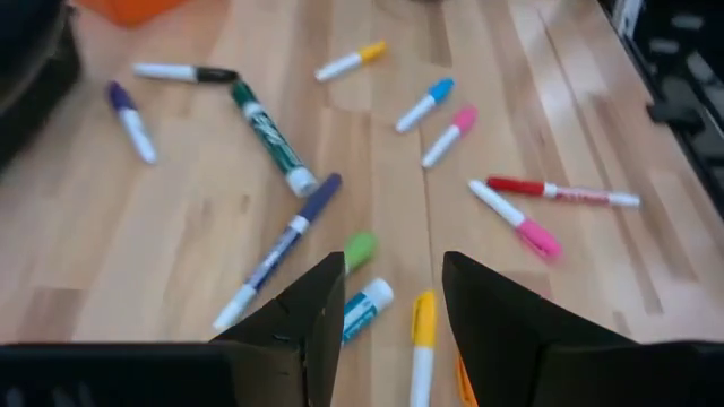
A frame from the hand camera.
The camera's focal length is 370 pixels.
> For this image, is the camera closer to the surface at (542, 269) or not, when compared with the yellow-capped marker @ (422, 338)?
No.
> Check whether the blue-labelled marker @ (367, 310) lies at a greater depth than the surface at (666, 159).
No.
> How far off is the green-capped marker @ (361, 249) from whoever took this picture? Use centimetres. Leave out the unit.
24.8
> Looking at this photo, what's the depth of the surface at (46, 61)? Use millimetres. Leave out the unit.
262
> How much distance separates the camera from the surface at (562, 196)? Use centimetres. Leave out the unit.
30.4
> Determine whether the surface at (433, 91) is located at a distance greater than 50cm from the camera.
No.
